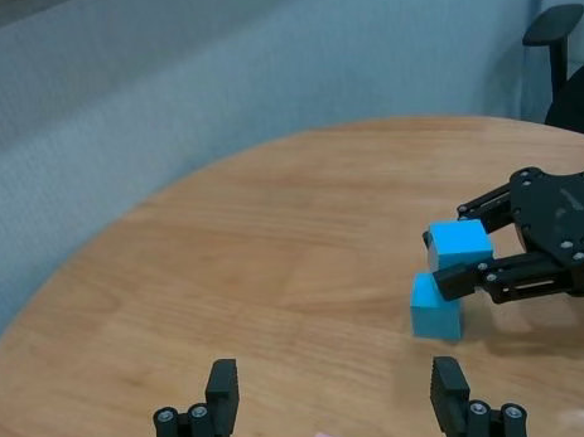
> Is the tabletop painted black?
No, it's light brown wood.
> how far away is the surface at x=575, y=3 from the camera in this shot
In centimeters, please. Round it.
119
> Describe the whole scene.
A black robotic gripper reaches in from the right over a light wooden table with a curved edge, holding a blue block at the top of another blue block. Two black gripper fingers poke up from the bottom edge of the view. Behind the table is a pale blue surface, with part of a black chair in the upper right corner.
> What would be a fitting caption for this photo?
A black robotic gripper holds one blue block right above another on a round wooden table.
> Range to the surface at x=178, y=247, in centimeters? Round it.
47
